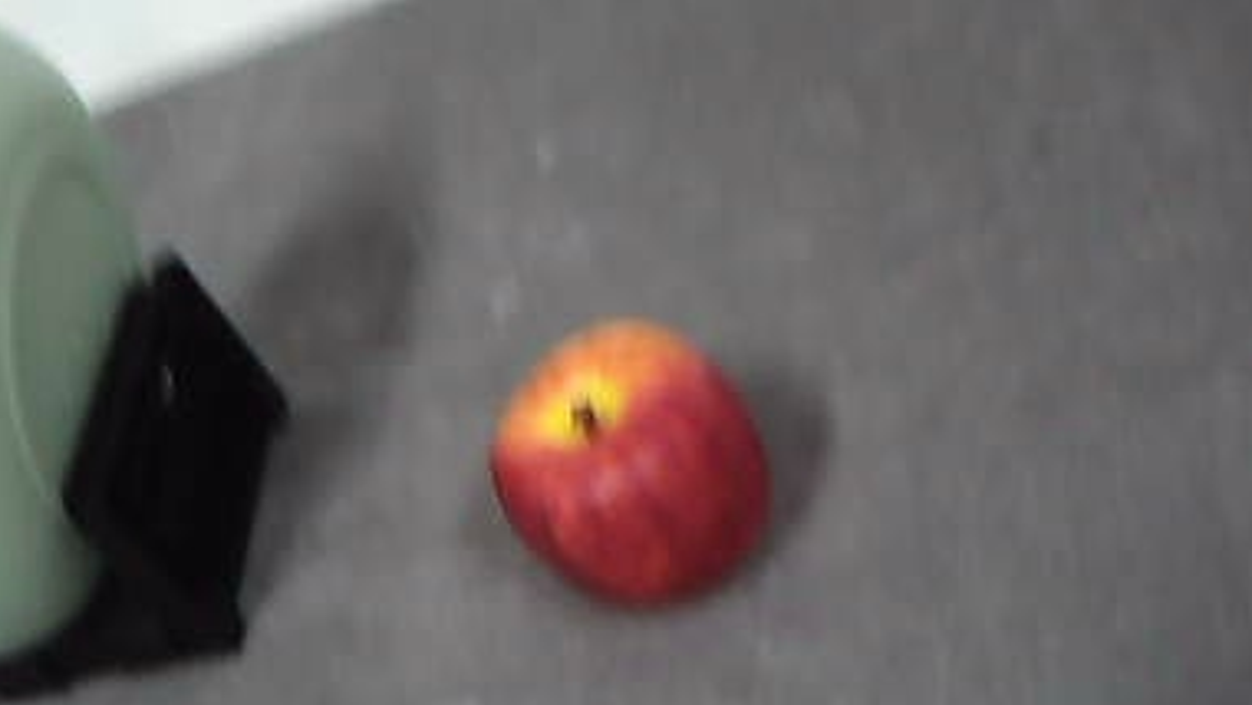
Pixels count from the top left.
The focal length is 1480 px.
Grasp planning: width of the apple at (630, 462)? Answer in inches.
3.0 in or so.
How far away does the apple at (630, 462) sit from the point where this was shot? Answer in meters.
The camera is 0.375 m from the apple at (630, 462).
